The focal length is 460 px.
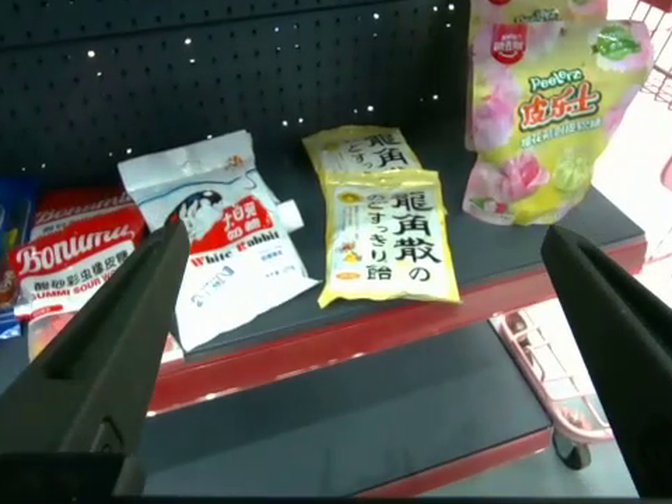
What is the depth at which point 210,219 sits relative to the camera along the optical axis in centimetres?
45.3

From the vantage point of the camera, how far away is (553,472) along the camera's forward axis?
0.80 meters

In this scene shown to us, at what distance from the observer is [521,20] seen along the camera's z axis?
1.740ft

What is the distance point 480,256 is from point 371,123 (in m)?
0.26

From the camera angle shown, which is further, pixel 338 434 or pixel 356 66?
pixel 338 434

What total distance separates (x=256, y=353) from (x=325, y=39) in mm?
365

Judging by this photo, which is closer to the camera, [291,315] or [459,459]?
[291,315]

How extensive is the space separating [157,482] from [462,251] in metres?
0.56

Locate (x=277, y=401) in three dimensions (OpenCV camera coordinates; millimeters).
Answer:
(-98, 252, 769)

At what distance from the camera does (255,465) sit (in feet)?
2.30

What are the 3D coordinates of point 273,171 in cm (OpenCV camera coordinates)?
(-7.7, -9.8, 57.0)

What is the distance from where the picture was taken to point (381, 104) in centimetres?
62.0

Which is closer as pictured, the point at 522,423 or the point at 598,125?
the point at 598,125

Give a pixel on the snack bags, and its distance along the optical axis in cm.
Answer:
(384, 238), 46.2 cm

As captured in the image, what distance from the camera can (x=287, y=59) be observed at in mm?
537

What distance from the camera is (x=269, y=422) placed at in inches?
29.30

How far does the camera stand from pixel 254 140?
0.59 meters

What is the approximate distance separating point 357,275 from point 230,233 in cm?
13.0
